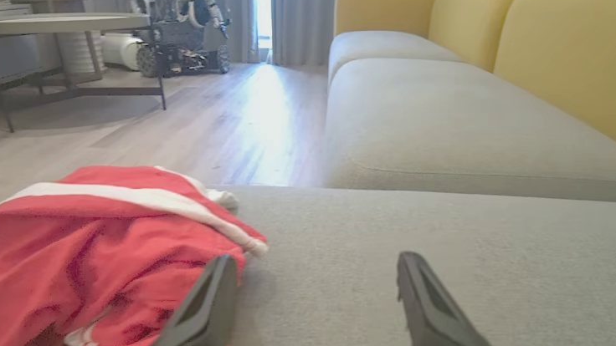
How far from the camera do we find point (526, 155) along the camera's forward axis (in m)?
0.685

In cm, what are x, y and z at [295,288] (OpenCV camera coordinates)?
(-1.0, 9.0, 30.9)

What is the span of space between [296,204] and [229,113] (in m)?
1.902

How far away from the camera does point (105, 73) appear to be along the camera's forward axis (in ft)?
10.972

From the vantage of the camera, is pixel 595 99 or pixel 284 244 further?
pixel 595 99

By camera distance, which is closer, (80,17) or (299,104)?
(80,17)

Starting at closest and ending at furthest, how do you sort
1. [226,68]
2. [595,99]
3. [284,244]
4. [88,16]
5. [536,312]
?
[536,312], [284,244], [595,99], [88,16], [226,68]

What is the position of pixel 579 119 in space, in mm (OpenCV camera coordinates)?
(663, -130, 1000)

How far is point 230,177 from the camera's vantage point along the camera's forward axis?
4.850ft

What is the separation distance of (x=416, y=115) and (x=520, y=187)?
10.40 inches

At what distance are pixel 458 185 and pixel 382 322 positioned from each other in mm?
430

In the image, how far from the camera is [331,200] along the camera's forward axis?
474 millimetres

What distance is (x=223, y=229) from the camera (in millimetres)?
290

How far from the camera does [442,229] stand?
0.394 meters

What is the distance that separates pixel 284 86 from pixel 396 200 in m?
2.561

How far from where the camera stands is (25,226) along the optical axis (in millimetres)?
238

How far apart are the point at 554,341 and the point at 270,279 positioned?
0.208m

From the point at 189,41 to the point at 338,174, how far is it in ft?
9.755

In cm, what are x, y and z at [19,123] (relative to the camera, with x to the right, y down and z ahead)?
(-141.2, -24.4, 203.9)

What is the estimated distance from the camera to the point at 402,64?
1.465m

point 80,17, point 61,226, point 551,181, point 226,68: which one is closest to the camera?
point 61,226

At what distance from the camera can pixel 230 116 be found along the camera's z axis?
7.274 ft

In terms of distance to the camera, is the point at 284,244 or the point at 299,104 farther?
the point at 299,104
